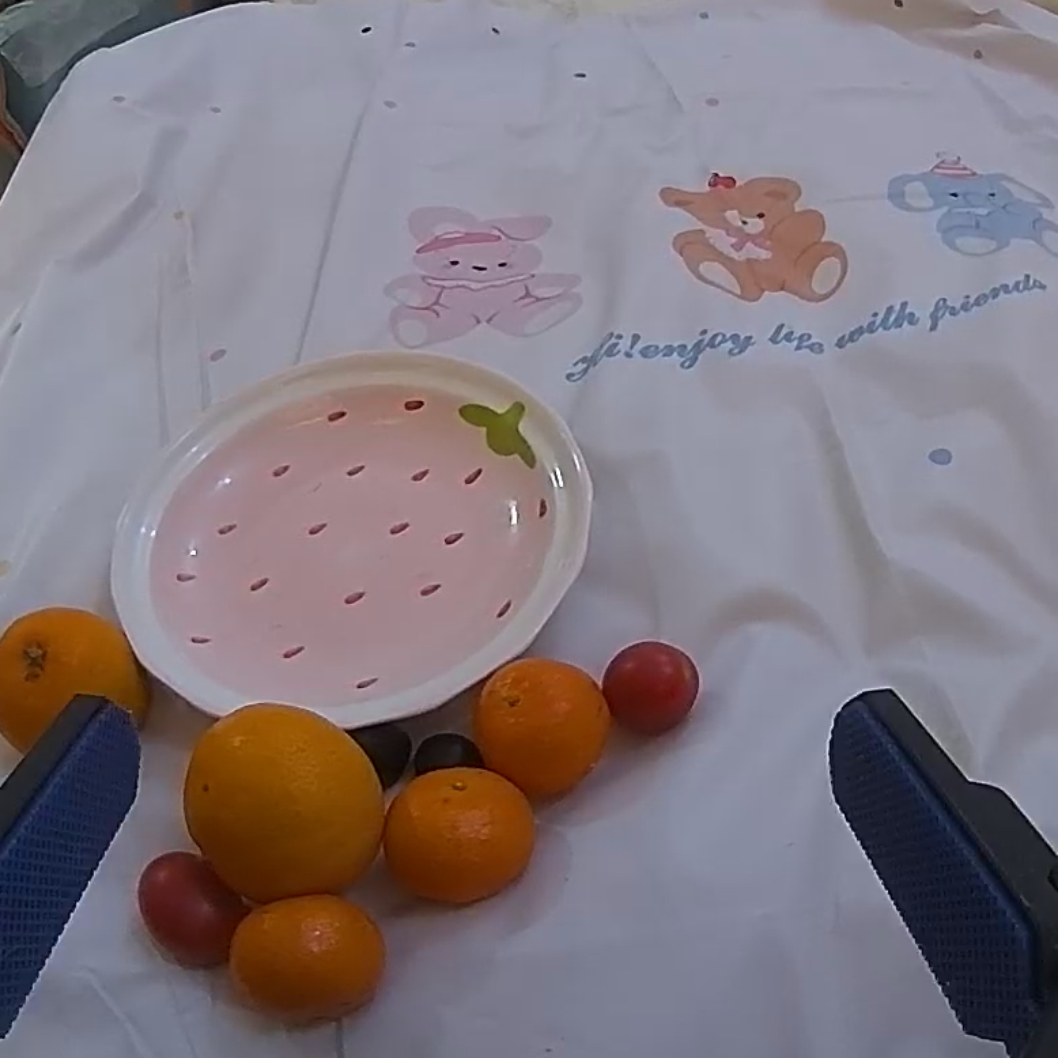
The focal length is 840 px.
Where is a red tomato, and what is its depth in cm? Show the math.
Position in the image: (652, 683)
Opposite edges: (628, 730), (670, 646)
Size in the image = √((670 - 628)² + (730 - 646)²) = 94 px
Real size ≈ 3.0 cm
Distance from the camera = focal length × real size / size in the image = 840 × 3.0 / 94 = 26.8 cm
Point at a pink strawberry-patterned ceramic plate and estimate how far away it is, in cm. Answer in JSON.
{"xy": [356, 535], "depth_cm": 35.6}
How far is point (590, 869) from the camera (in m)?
0.223
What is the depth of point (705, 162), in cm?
53.8
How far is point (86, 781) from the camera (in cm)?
9.5
